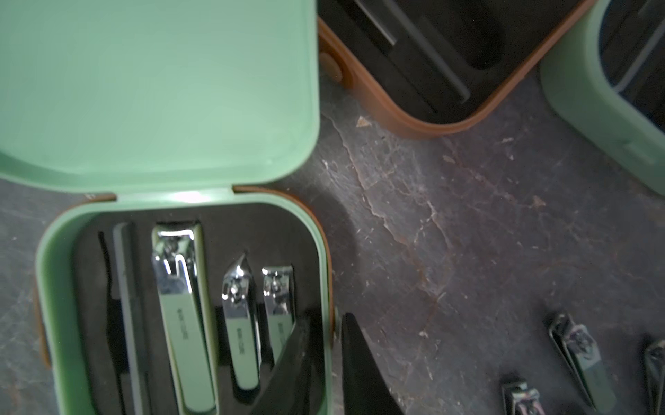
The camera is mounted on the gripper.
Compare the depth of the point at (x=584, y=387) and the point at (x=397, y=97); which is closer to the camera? the point at (x=397, y=97)
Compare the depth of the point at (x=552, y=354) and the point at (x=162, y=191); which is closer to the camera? the point at (x=162, y=191)
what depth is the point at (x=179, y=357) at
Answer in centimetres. 9.9 centimetres
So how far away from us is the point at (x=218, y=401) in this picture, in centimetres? 10.3 centimetres
